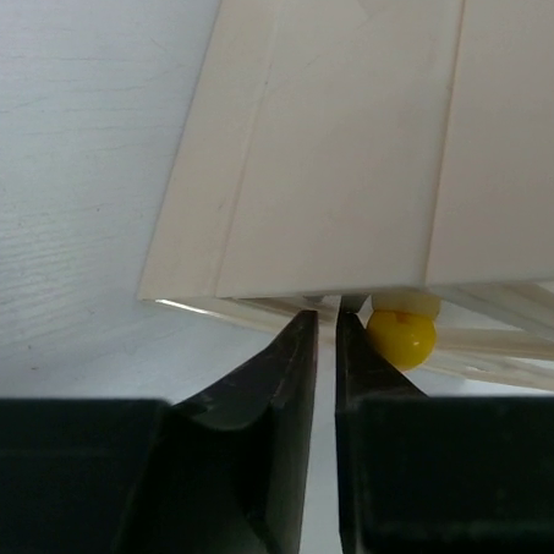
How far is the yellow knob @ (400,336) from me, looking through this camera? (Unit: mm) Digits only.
125
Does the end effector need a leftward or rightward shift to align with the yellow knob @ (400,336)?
right
